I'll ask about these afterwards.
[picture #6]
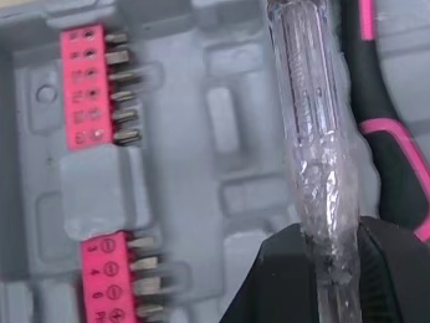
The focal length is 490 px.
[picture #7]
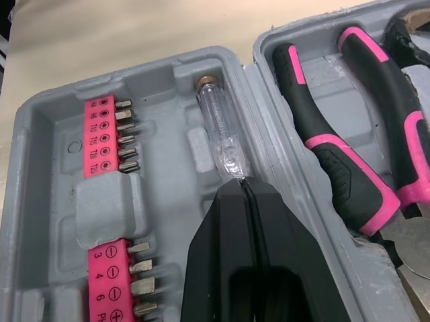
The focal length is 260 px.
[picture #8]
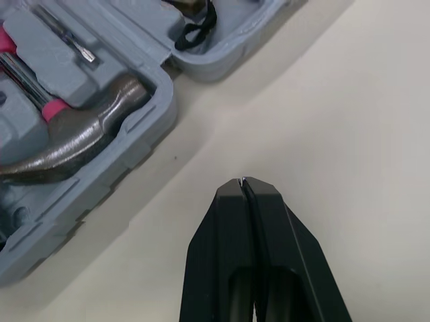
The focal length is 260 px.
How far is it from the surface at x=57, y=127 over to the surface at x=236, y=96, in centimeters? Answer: 8.1 cm
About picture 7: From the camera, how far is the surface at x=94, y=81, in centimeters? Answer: 14.0 cm
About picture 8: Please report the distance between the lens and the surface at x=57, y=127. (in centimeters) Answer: 11.4 cm
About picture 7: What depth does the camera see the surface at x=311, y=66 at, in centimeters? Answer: 14.7 cm
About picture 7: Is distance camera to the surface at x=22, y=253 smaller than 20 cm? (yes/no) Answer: Yes
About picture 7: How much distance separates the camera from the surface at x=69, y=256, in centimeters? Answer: 11.7 cm
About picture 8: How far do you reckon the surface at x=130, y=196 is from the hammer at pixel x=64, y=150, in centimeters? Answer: 3.4 cm
